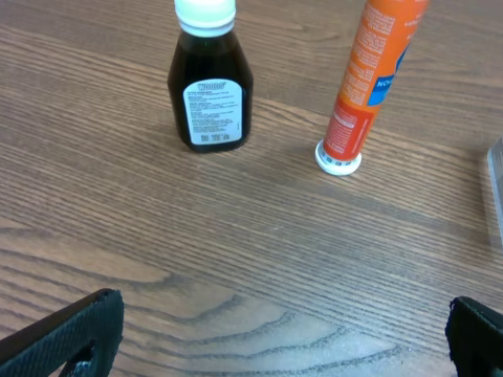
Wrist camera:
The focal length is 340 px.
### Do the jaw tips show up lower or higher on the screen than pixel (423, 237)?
lower

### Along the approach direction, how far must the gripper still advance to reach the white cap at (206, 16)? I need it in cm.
11.6

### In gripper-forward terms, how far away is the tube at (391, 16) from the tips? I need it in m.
0.101

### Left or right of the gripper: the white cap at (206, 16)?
left

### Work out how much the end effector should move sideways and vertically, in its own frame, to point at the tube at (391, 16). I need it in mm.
right: 49; up: 75

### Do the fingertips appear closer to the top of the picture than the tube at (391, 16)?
no

